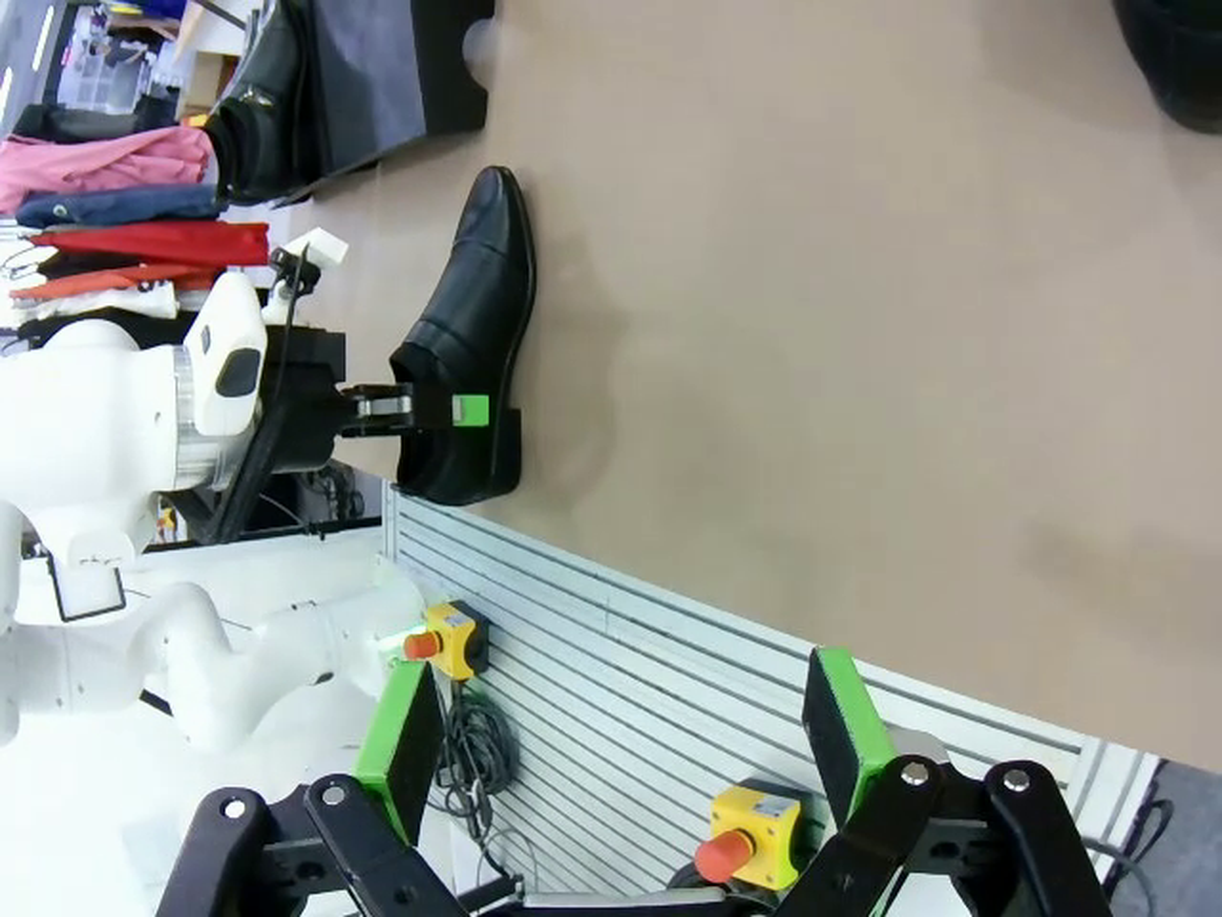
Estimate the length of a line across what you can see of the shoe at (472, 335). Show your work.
Physical span ≈ 8.5 cm
Endpoints: (411, 331), (520, 339)
Span in pixels = sqrt((520 - 411)^2 + (339 - 331)^2) = 109 px
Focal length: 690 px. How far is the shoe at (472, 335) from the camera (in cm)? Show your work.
Distance from the camera = focal length * physical span / span in pixels = 690 * 8.5 / 109 = 53.8 cm
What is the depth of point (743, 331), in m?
0.401
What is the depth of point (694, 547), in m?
0.446
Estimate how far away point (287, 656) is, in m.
0.832
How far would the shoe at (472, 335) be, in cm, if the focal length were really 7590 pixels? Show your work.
Distance from the camera = focal length * physical span / span in pixels = 7590 * 8.5 / 109 = 591.9 cm
